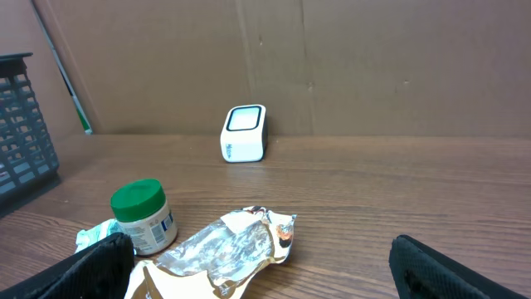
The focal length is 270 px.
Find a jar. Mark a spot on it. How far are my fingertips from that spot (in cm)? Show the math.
Where the fingertips would meet: at (262, 247), depth: about 9.5 cm
Jar: at (138, 203), depth: about 32.7 cm
Ahead = object depth - fingertip depth = 32.7 - 9.5 = 23.2 cm
Right of the fingertips: about -15.1 cm
Down from the fingertips: about 3.3 cm
Total distance = sqrt(ahead^2 + right^2 + down^2) = sqrt(23.2^2 + (-15.1)^2 + 3.3^2) = 27.9 cm
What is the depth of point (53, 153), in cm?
58.5
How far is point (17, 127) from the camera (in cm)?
51.6
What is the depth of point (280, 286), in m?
0.291
